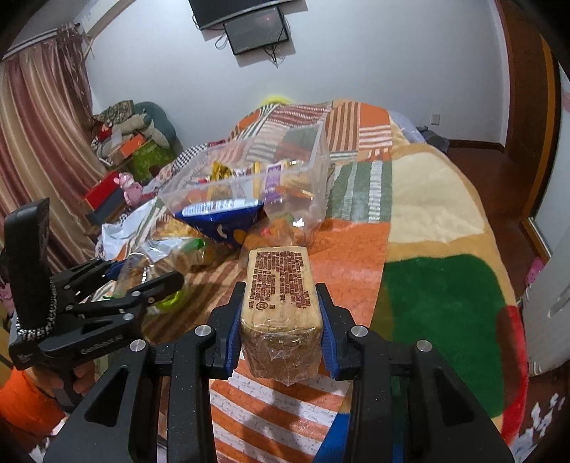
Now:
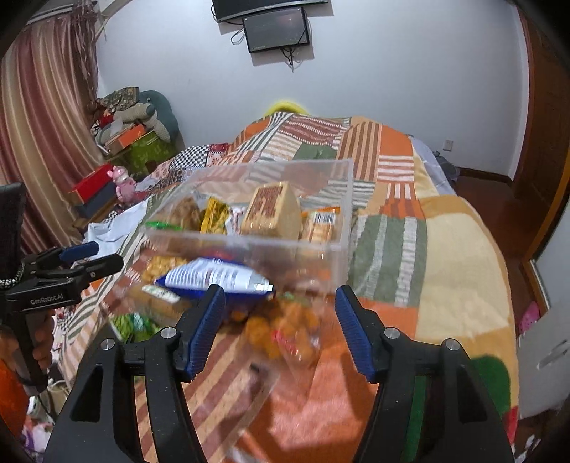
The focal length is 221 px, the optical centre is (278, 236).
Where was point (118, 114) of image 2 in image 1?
[116, 127]
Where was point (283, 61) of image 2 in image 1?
[266, 59]
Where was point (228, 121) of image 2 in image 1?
[222, 122]
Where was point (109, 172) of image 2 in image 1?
[115, 179]
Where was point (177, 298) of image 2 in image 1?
[191, 237]
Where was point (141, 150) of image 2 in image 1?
[142, 158]
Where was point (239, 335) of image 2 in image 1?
[242, 257]
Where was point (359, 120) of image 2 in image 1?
[340, 102]
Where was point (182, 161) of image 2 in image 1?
[184, 162]
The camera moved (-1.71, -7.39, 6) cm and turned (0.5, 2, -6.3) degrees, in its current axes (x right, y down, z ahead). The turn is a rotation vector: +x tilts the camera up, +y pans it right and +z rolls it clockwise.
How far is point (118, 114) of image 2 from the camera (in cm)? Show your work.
In image 1: (116, 127)
Lens distortion: too large to triangulate
Depth by eye ≈ 125.0 cm
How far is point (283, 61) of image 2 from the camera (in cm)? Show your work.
In image 1: (266, 59)
Lens distortion: too large to triangulate
Depth by eye ≈ 112.5 cm
